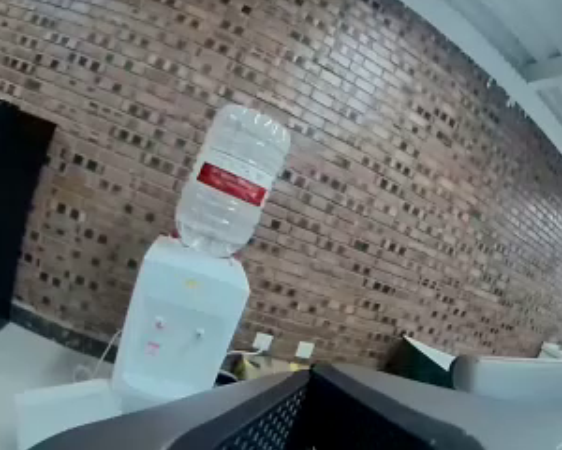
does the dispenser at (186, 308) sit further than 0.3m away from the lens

yes

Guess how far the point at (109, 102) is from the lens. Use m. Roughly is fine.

1.1m

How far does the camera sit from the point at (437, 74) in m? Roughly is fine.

1.4m

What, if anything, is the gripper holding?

Nothing visible

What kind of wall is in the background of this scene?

It is a brick wall in mixed brown and tan tones with scattered dark bricks.

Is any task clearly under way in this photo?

No clear task is visible; the camera is just facing a wall and the things in front of it.

